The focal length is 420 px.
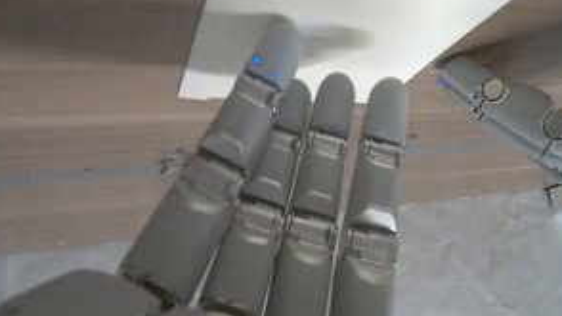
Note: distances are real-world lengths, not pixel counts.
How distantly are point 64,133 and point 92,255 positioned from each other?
0.299m

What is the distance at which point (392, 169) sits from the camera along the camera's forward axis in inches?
4.76

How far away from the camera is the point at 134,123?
8.58 inches

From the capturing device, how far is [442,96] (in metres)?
0.247

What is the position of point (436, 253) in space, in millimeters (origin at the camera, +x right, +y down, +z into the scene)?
(229, 129, 587)

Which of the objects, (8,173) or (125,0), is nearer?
(125,0)

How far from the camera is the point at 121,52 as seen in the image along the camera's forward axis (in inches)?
6.40

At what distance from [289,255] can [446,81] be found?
0.139m

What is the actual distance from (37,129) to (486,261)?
0.594 metres

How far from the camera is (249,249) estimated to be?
0.105m

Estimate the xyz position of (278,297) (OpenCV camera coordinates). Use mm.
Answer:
(0, 32, 101)

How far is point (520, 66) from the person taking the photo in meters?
0.220

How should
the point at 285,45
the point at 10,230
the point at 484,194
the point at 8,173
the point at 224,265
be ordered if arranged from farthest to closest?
the point at 484,194
the point at 10,230
the point at 8,173
the point at 285,45
the point at 224,265

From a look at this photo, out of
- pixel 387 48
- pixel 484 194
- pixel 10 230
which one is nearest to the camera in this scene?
pixel 387 48

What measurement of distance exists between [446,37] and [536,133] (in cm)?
5.5

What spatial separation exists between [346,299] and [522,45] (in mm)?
163

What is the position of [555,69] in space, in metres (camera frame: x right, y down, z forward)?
(0.151, -0.044, 0.231)

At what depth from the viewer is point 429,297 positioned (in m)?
0.552

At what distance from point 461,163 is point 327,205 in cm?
36.2

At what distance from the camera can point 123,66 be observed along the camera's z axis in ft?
0.559

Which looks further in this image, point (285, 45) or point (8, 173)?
point (8, 173)

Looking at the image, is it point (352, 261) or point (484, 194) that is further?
point (484, 194)

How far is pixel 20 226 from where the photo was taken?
361 mm
